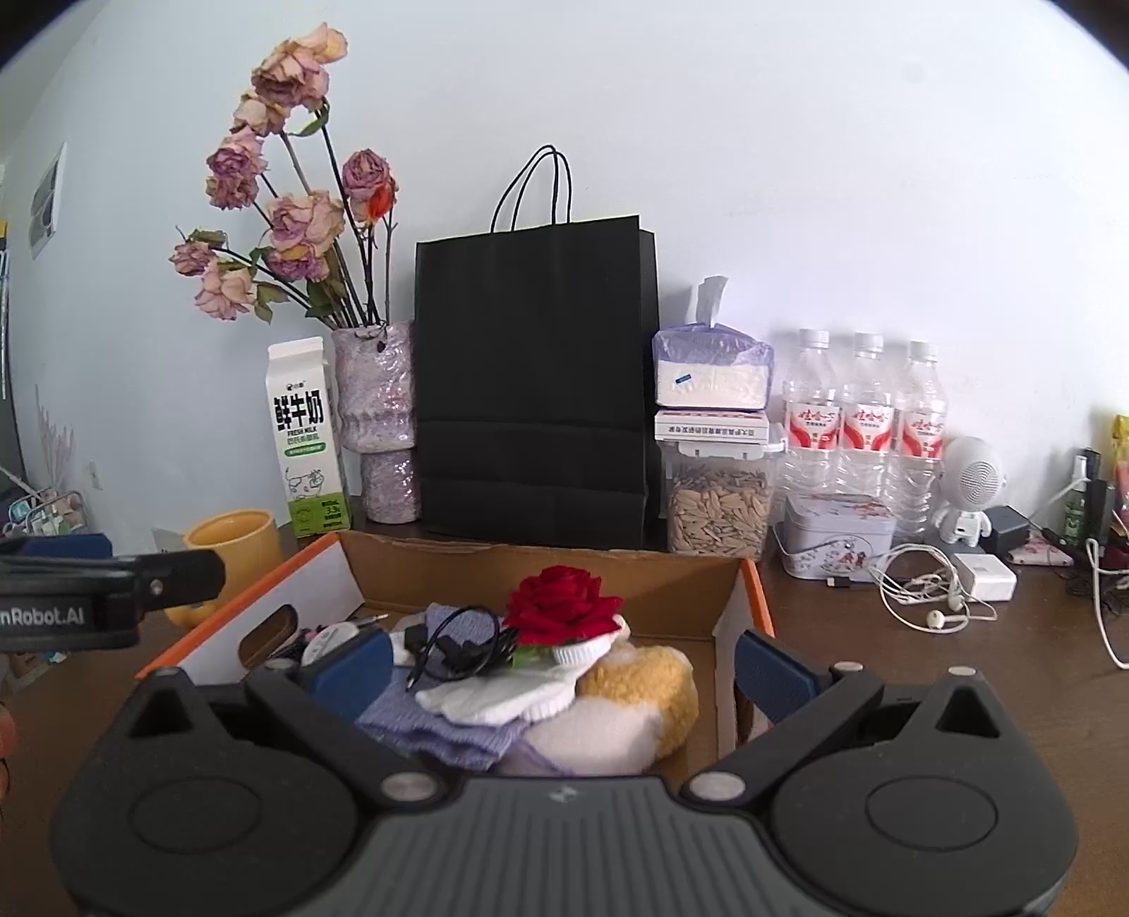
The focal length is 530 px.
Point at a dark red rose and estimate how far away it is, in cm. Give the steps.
Position in the image: (558, 606)
Endpoints: (507, 605), (620, 605)
Size in the image = 620 − 507 = 113 px
Real size ≈ 5.5 cm
Depth = focal length × real size / size in the image = 530 × 5.5 / 113 = 25.8 cm
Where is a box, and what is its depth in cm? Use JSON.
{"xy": [696, 606], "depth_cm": 36.4}
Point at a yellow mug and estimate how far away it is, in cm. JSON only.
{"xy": [252, 536], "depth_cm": 39.9}
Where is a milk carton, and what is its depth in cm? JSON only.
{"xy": [303, 437], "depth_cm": 54.9}
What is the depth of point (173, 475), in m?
0.937
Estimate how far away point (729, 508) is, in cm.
47.3
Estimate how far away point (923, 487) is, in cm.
47.1
